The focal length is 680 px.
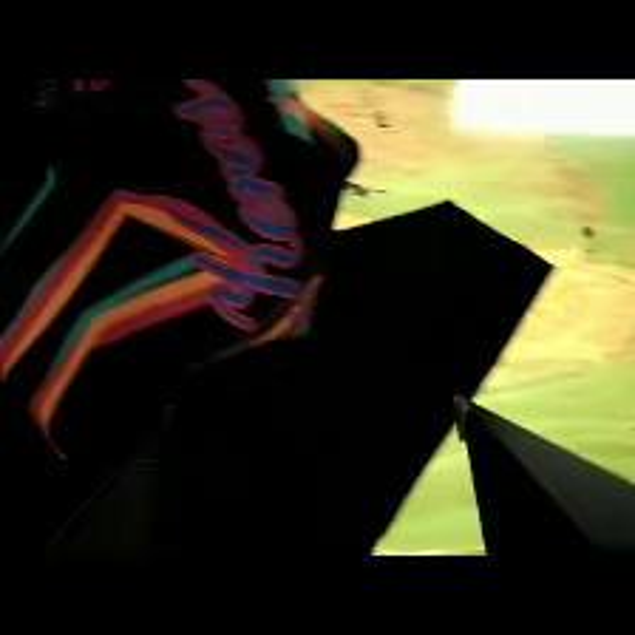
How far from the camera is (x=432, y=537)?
32.4 centimetres

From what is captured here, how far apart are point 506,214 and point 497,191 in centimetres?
1.2

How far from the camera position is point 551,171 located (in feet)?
1.054

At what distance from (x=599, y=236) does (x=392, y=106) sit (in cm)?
11.5

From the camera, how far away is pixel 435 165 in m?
0.325

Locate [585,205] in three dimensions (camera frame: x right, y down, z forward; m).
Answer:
(0.136, -0.058, 0.319)

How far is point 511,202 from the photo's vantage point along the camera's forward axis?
0.322 m

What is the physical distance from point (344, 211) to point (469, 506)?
152mm

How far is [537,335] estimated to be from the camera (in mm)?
318

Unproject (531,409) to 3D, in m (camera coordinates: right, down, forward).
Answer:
(0.110, 0.038, 0.317)

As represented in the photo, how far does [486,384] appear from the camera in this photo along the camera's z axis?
31.8 cm

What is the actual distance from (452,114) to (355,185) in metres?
0.058

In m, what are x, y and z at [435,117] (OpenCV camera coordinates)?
(0.067, -0.101, 0.326)

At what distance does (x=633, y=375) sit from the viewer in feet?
1.030

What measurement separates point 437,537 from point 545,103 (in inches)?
8.39

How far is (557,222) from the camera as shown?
319 millimetres

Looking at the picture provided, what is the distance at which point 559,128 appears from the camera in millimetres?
323

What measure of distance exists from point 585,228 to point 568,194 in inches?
0.70
